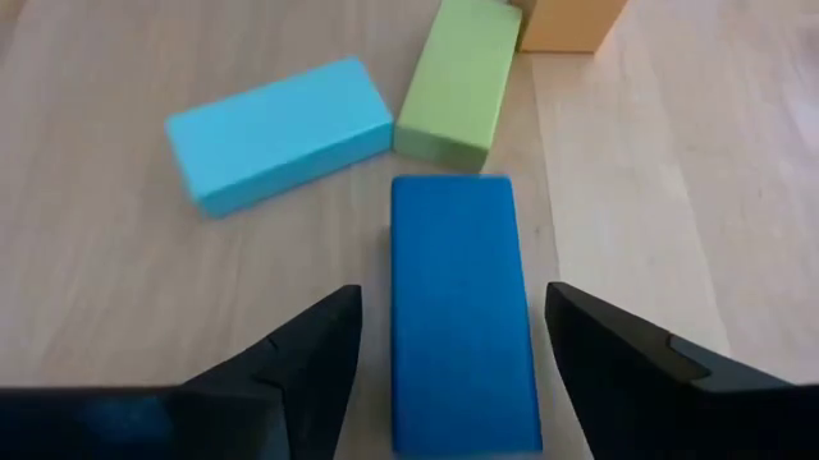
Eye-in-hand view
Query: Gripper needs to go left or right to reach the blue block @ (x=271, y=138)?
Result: Left, no doubt.
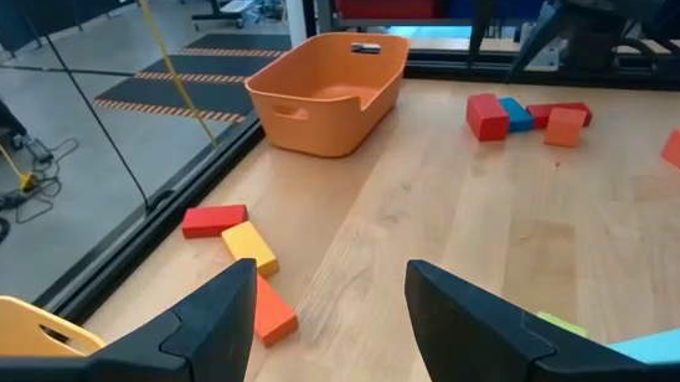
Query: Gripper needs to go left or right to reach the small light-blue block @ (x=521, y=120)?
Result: Right, no doubt.
